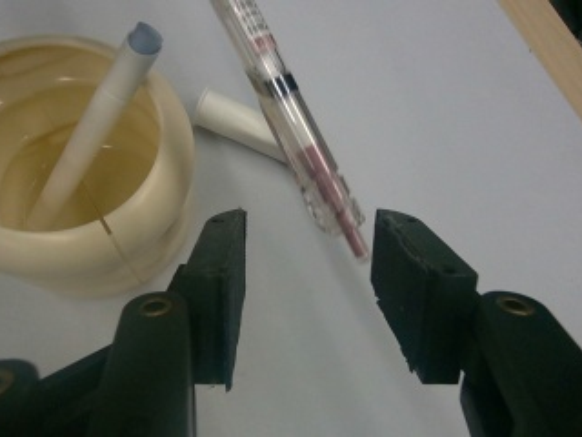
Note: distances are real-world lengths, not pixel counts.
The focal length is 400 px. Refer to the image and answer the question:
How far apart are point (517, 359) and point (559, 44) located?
1.514 feet

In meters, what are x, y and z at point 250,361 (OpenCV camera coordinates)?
(-0.024, 0.083, 0.230)

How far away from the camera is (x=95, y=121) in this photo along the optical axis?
0.512ft

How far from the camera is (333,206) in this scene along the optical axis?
0.123m

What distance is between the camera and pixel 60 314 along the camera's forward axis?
21.3 cm

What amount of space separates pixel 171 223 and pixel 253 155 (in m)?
0.117

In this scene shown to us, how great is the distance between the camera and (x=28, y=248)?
0.131 meters

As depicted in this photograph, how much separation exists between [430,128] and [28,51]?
0.265 meters

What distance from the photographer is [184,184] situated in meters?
0.162

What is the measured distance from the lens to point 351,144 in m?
0.290

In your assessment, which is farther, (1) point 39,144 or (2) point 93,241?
(1) point 39,144

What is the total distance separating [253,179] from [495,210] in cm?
18.4

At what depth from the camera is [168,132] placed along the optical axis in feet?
0.508

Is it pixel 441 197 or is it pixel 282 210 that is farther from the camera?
pixel 441 197

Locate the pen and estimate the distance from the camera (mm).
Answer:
(302,144), 120 mm

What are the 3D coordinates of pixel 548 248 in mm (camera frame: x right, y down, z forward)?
(193, 23, 304)

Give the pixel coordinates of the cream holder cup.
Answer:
[53, 164]

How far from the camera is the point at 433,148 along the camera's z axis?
1.005 ft

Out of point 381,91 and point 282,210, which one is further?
point 381,91
